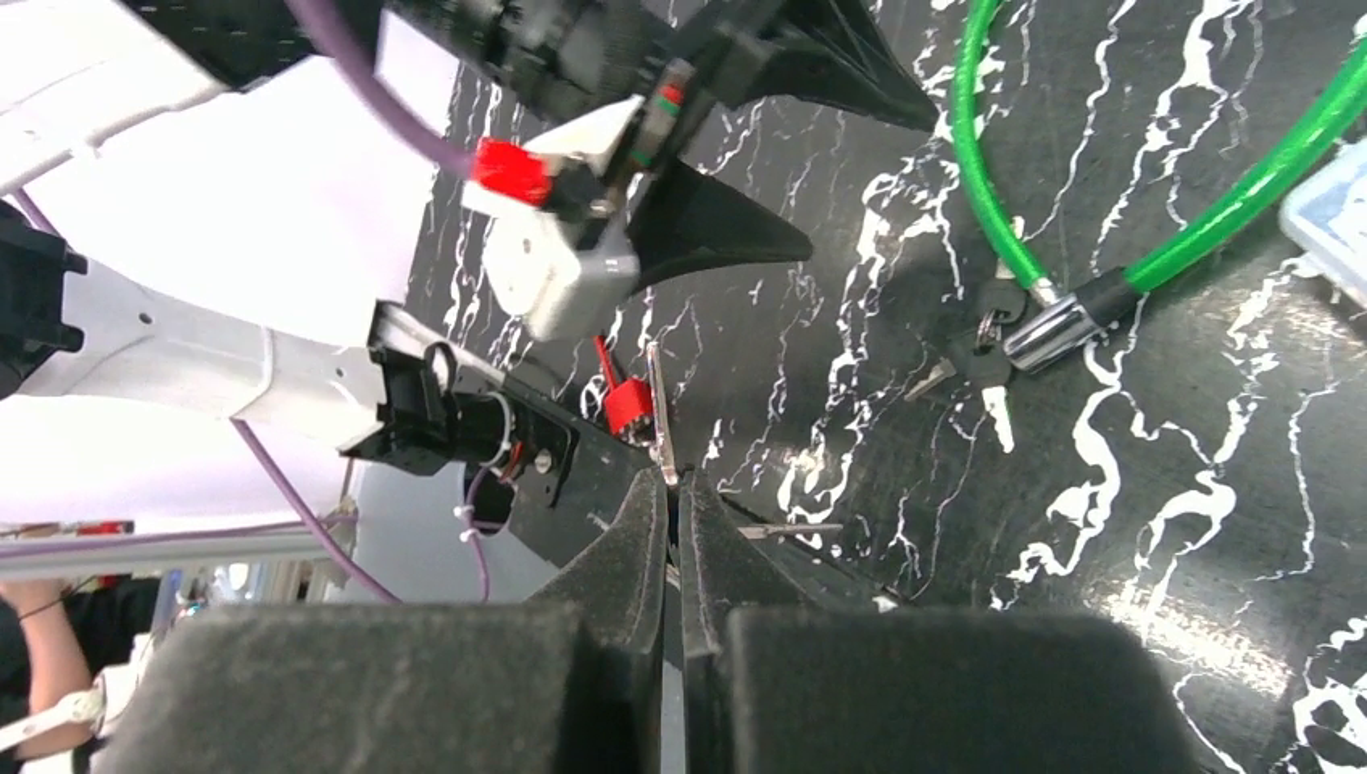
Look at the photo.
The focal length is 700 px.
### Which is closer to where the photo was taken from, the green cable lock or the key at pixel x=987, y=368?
green cable lock

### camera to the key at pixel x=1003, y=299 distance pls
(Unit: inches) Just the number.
13.4

